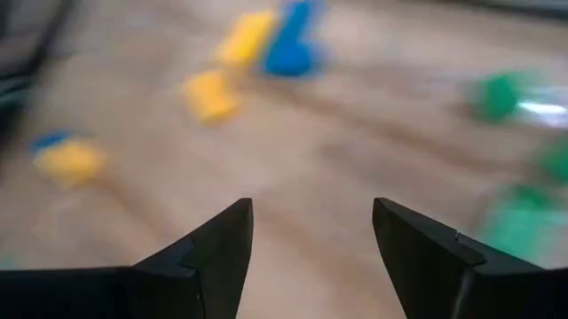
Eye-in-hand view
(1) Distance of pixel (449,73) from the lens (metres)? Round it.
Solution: It's roughly 0.25 m from the lens.
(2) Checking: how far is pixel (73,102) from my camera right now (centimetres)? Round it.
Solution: Estimated at 47 cm.
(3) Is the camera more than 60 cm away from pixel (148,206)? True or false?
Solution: False.
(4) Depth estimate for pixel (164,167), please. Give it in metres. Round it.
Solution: 0.36 m or so.
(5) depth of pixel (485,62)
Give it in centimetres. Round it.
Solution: I'd say 25 cm.
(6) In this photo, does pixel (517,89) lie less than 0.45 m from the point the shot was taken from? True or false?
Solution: True.
